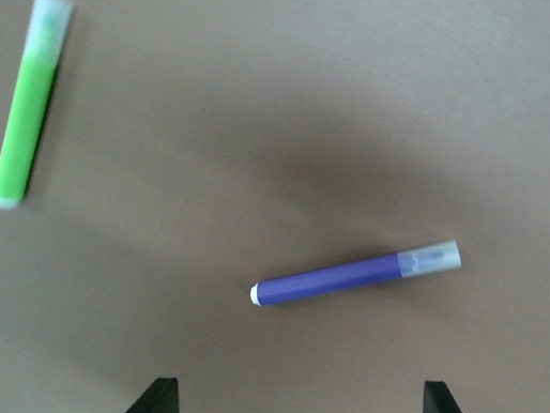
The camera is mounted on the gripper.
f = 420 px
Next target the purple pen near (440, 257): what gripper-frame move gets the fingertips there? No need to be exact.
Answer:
right: 77 mm, up: 40 mm, forward: 86 mm
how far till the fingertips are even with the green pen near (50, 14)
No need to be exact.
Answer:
73 mm
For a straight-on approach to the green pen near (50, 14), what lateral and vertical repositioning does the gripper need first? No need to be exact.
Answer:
left: 140 mm, up: 174 mm
